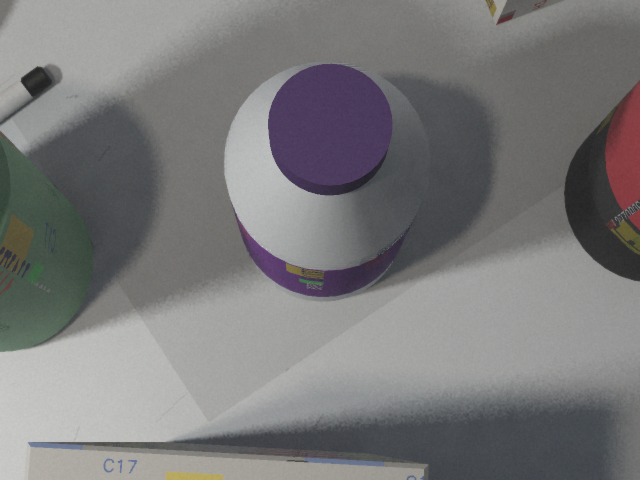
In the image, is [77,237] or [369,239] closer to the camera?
[369,239]

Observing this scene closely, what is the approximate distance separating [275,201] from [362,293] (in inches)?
4.53

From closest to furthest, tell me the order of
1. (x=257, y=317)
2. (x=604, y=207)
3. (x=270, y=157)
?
1. (x=270, y=157)
2. (x=604, y=207)
3. (x=257, y=317)

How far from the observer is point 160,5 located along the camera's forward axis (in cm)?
46.0

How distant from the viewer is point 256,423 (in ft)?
1.438

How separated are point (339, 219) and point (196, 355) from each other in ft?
0.407

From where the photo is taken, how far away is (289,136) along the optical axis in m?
0.312

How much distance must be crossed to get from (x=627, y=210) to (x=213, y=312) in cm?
14.4

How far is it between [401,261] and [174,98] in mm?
97

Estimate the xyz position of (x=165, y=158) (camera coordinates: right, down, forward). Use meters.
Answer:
(-0.054, -0.028, 0.452)

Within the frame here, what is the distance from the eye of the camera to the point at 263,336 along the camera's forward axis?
0.442 metres

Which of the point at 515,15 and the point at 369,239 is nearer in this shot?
the point at 369,239

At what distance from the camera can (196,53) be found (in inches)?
18.01

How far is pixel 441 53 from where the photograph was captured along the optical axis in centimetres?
45.8

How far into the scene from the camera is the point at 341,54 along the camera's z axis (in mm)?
458

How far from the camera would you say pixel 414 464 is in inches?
8.70

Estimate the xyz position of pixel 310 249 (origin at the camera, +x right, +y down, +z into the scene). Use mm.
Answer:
(-3, 3, 345)

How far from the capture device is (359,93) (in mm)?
314

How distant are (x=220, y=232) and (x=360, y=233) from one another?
0.115m

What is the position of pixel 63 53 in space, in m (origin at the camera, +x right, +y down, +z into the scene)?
(-0.090, -0.065, 0.457)

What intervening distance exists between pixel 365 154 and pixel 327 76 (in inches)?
0.84

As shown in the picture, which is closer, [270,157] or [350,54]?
[270,157]

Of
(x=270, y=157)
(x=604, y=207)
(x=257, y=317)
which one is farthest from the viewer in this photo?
(x=257, y=317)
